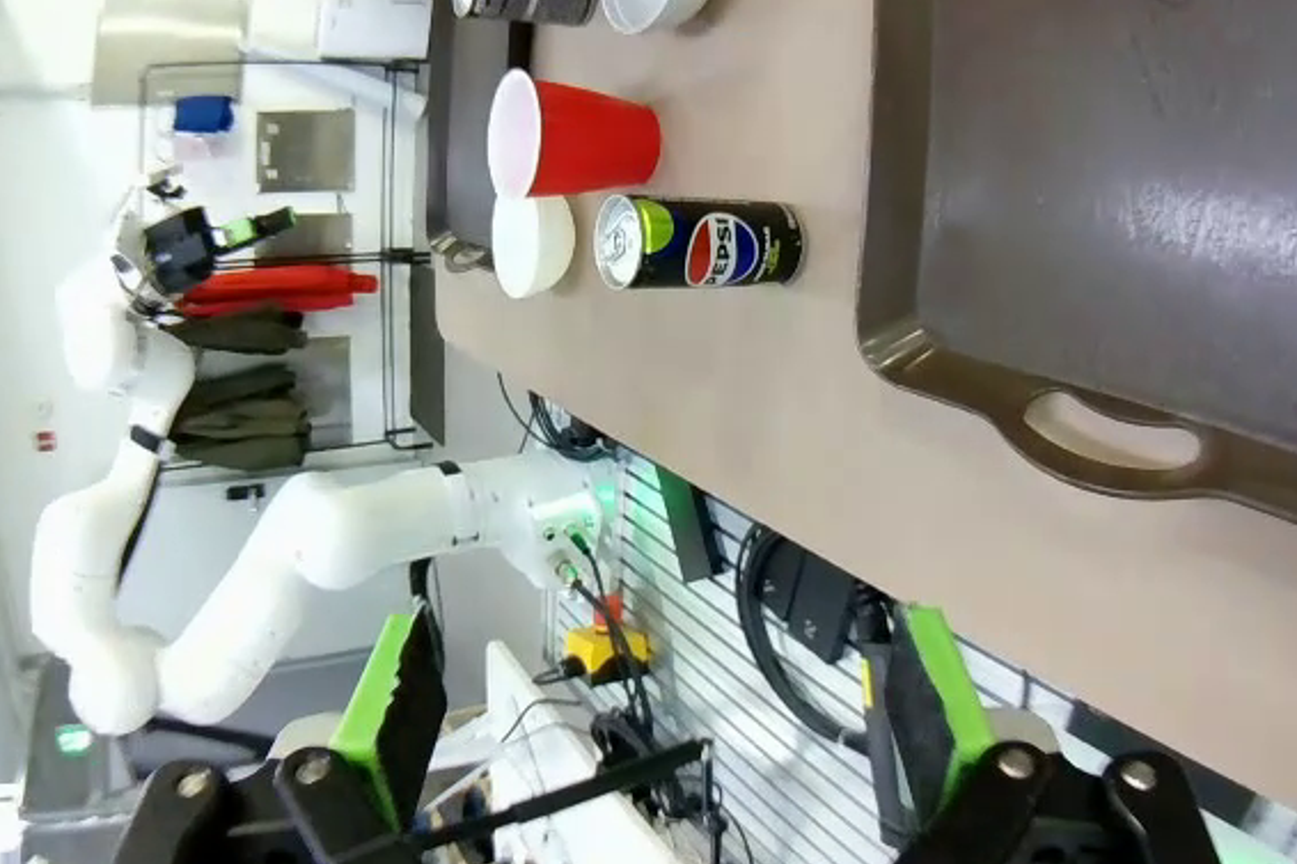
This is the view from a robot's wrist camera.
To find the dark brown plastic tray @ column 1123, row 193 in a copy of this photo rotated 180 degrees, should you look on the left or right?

left

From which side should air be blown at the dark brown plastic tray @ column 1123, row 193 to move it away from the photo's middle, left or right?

left

